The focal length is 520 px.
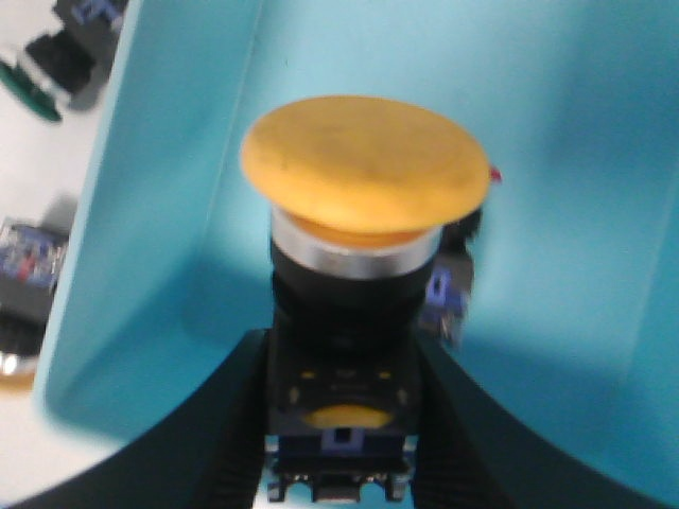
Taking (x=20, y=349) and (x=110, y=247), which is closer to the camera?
(x=110, y=247)

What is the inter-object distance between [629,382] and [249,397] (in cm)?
22.9

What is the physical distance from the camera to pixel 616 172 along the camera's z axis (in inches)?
10.07

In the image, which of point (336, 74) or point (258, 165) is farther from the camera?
point (336, 74)

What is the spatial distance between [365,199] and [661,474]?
211 millimetres

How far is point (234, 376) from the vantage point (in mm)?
91

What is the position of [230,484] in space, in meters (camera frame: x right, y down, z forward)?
(-0.012, 0.028, 0.060)

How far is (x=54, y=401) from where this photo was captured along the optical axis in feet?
0.57

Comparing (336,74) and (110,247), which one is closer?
(110,247)

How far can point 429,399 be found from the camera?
0.284 ft

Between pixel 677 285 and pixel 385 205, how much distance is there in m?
0.21

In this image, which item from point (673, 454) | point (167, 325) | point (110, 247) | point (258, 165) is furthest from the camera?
point (167, 325)

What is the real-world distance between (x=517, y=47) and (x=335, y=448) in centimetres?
22.9

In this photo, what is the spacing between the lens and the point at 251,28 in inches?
10.16

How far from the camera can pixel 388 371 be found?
94 mm

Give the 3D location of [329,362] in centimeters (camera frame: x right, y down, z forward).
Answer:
(-0.1, 2.2, 9.4)

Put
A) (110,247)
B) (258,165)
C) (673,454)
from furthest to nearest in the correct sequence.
1. (673,454)
2. (110,247)
3. (258,165)

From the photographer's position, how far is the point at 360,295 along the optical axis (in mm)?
88

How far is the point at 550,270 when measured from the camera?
0.26 m

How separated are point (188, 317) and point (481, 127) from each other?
0.18 metres

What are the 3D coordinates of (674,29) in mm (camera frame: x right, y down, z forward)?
(163, -103, 253)

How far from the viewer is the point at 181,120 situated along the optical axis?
0.21 m

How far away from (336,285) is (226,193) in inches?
7.65
